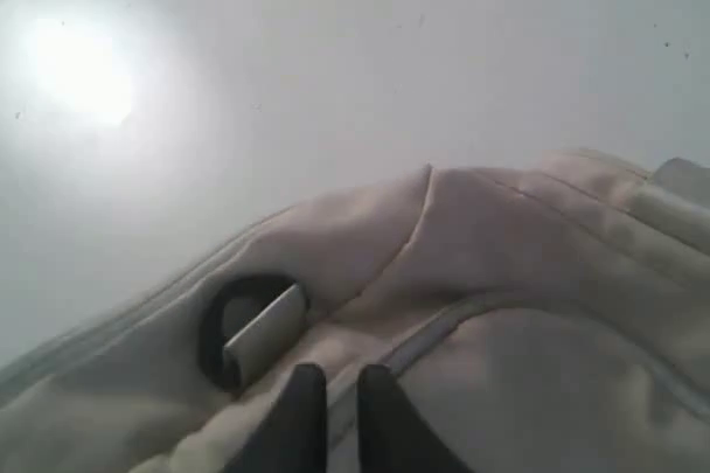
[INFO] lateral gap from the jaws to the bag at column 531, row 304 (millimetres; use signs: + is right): 73
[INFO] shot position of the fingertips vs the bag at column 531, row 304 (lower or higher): lower
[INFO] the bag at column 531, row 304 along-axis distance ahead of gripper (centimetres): 9.4
